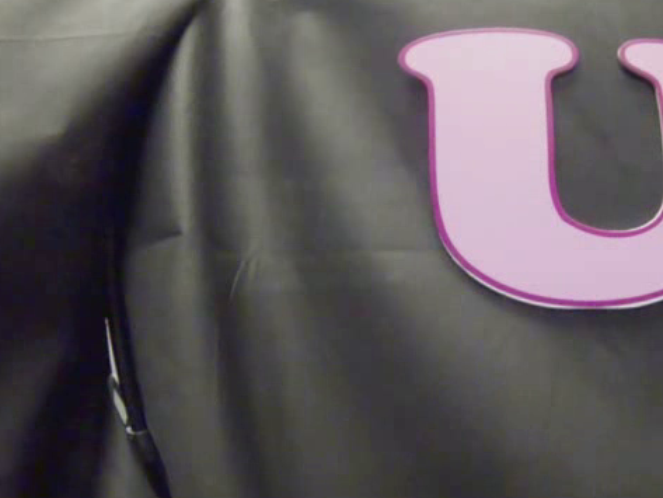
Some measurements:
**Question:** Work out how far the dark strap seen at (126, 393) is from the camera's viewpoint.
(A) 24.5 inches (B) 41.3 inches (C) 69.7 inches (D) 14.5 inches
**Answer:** (D)

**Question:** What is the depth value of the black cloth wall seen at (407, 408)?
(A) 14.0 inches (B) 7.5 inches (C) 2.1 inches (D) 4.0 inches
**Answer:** (A)

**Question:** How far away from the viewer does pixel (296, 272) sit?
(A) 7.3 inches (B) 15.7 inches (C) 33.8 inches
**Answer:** (B)

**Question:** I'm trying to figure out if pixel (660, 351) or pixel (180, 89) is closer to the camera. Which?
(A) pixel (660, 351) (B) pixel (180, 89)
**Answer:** (A)

